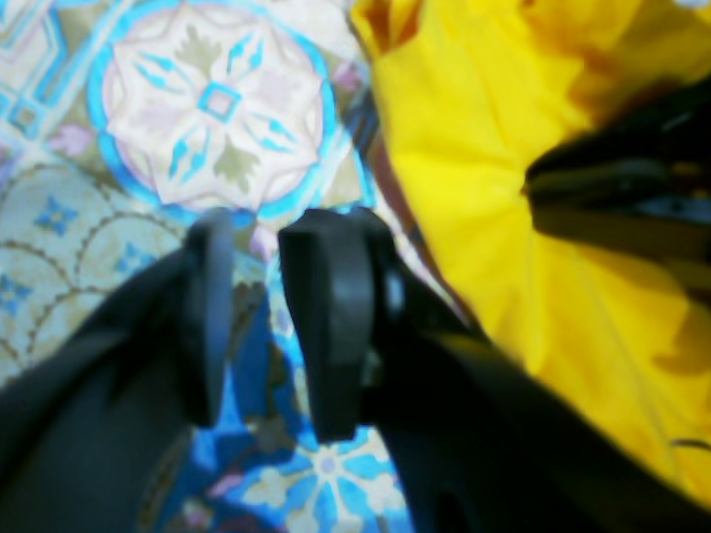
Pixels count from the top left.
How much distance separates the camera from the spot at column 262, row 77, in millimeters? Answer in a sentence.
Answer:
The spot at column 262, row 77 has a depth from the camera of 190mm.
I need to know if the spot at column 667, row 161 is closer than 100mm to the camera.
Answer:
no
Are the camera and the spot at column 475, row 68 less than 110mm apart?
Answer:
no
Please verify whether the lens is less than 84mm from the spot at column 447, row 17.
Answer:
no
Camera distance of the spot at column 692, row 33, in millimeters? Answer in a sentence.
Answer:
The range from the camera to the spot at column 692, row 33 is 226mm.
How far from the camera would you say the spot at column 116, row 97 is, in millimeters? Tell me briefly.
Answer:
The spot at column 116, row 97 sits 169mm from the camera.
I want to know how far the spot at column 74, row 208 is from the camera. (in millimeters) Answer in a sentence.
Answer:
Seen from the camera, the spot at column 74, row 208 lies at a depth of 160mm.
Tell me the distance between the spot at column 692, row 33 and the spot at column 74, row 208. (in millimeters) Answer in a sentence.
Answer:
The spot at column 692, row 33 and the spot at column 74, row 208 sit about 246mm from each other.
